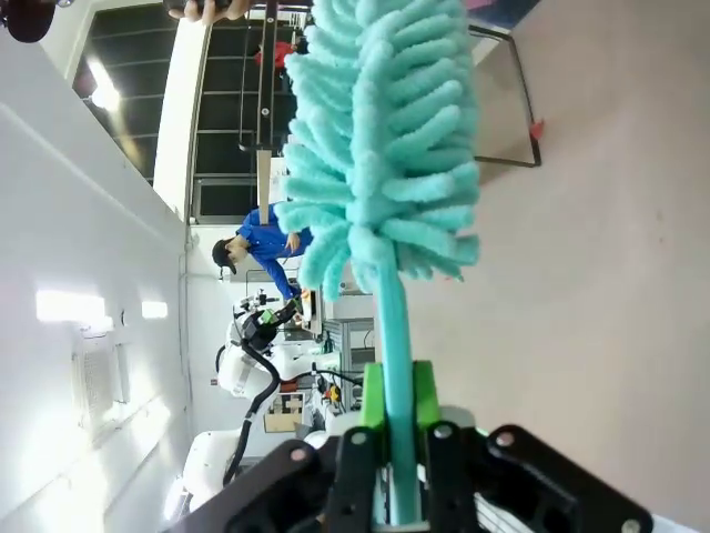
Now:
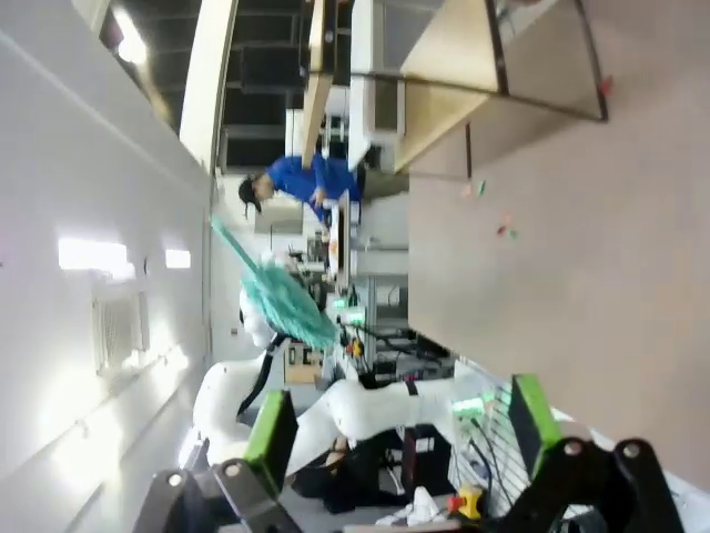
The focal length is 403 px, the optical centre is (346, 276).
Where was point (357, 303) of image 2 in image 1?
[332, 349]
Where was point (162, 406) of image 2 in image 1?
[144, 459]
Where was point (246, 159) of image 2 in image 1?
[220, 207]
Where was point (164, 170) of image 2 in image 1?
[139, 222]
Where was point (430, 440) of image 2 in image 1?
hidden
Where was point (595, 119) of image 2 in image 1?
[528, 165]
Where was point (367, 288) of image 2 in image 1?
[341, 333]
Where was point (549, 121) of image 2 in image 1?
[486, 170]
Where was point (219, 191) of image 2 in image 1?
[193, 240]
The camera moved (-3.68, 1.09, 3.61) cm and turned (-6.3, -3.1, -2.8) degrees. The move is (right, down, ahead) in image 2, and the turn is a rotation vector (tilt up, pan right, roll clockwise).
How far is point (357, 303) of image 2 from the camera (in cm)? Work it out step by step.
Match in image 1: (332, 349)
Lens distortion: small
Without the rotation = (332, 349) rotated by (6.3, 3.1, 2.8) degrees = (351, 304)
Parallax in x = 351 - 357 = -6 px, too small to triangulate
Depth by eye ≈ 272.6 cm
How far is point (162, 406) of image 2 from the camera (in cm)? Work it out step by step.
Match in image 1: (144, 459)
Lens distortion: too large to triangulate
Depth by eye ≈ 402.6 cm
